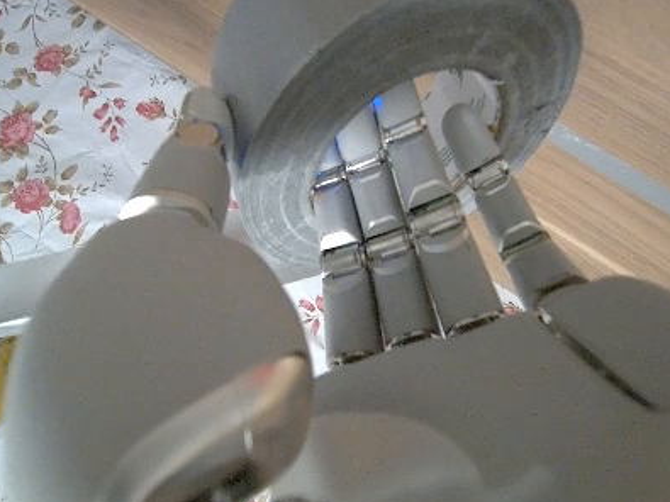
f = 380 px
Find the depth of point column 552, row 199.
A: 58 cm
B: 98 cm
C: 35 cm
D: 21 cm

C

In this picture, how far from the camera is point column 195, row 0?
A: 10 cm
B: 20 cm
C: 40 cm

C

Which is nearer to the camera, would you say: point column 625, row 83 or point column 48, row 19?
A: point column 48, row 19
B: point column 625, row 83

B

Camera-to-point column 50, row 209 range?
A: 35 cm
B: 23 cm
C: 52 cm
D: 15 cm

C

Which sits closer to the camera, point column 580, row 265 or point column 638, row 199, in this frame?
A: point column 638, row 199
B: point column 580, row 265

A

